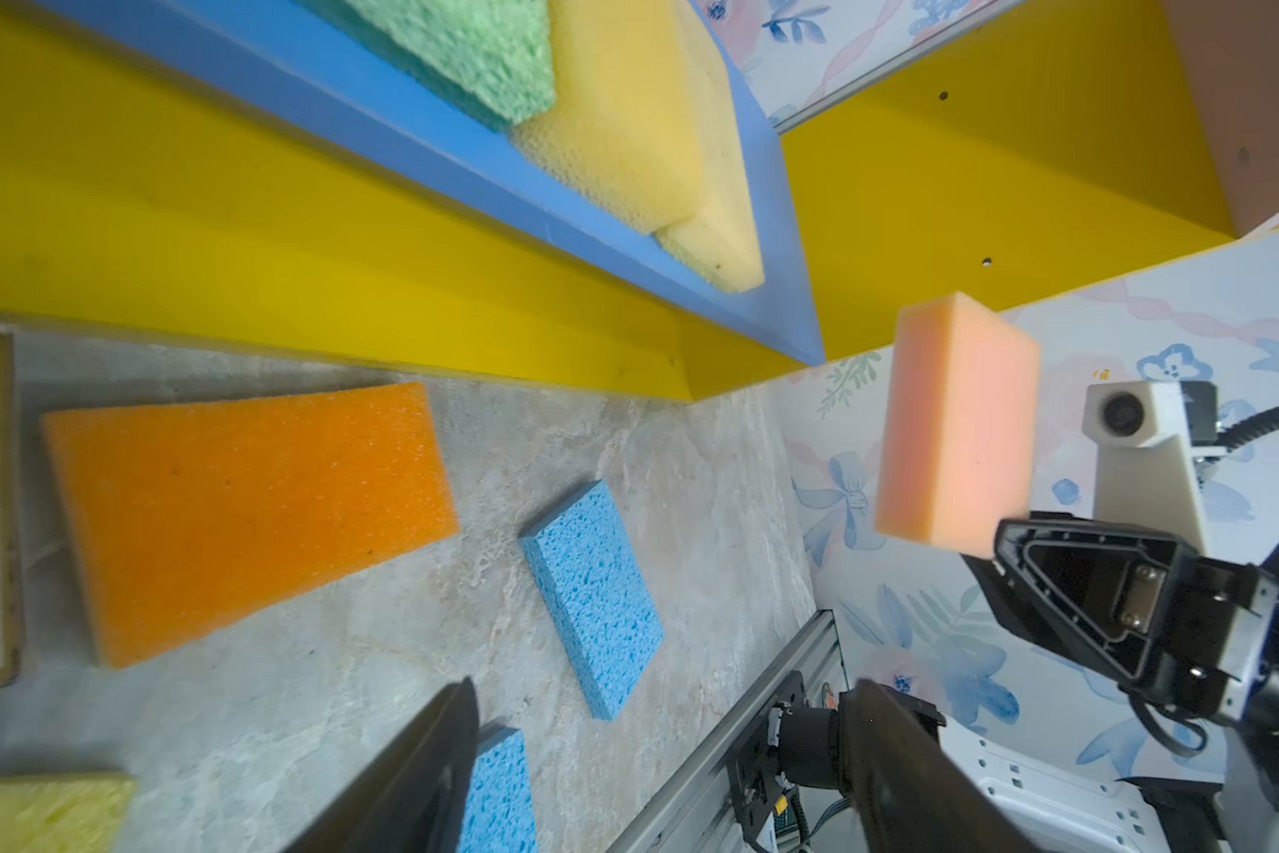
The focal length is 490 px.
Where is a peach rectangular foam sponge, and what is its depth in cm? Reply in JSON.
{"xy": [229, 505], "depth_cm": 16.6}
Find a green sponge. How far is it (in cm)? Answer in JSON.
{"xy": [460, 28], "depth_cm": 9.9}
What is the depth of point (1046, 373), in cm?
64.3
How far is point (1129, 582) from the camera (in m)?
0.224
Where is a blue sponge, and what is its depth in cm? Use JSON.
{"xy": [577, 548], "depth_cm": 30.6}
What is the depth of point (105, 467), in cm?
14.4
